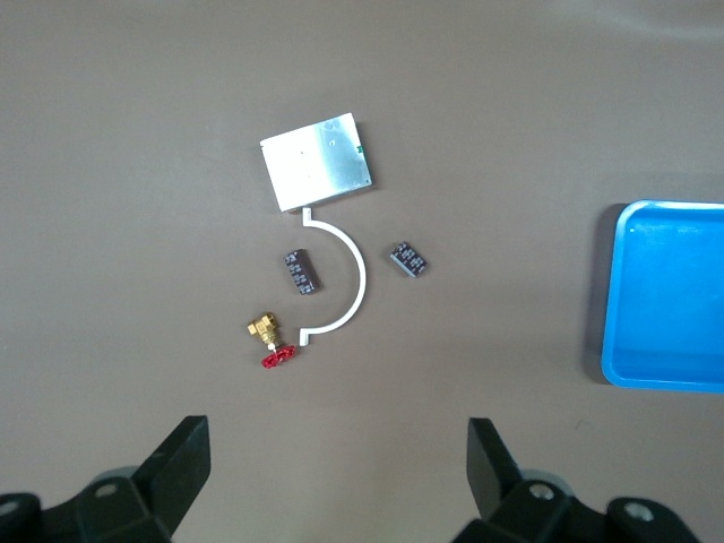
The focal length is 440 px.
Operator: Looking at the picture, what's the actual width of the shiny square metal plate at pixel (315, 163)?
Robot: 13.1 cm
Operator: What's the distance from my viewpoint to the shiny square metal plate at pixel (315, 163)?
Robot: 59.1 cm
